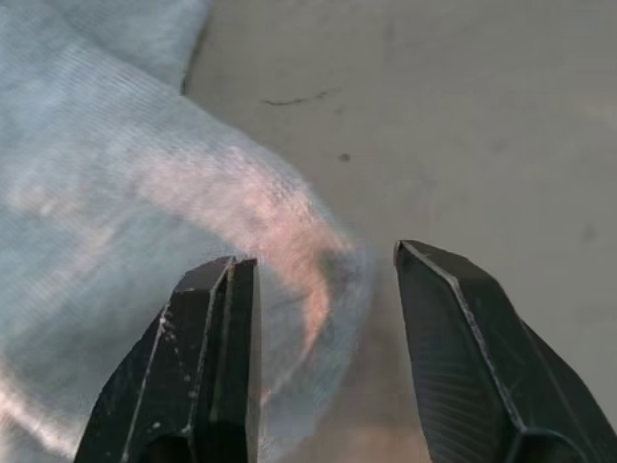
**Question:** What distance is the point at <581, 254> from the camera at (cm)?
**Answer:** 10.8 cm

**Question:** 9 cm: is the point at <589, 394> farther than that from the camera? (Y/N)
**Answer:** N

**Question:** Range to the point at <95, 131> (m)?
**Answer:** 0.117 m

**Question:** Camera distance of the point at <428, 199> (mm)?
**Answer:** 117 mm

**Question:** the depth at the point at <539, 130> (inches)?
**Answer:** 4.7 in

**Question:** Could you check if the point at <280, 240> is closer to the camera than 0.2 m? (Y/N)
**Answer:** Y

